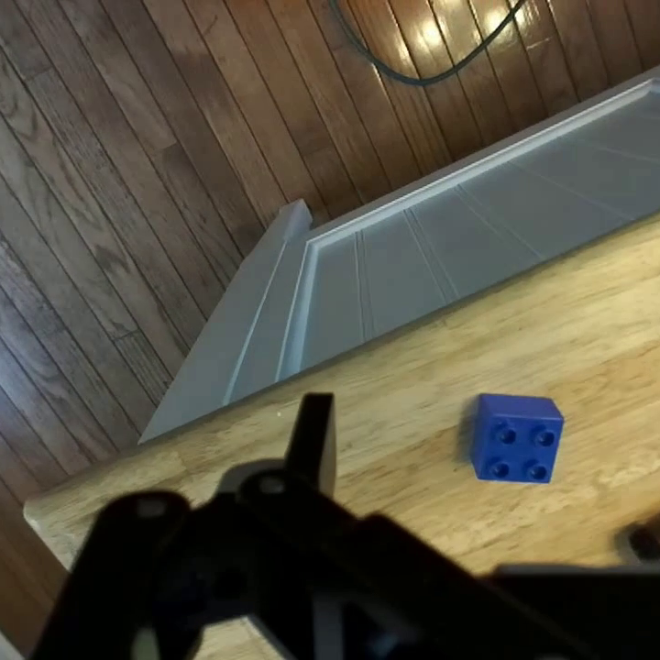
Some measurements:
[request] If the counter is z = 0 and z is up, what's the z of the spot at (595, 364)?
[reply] It's 0.0 centimetres up.
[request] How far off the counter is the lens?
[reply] It's 25.7 centimetres up.
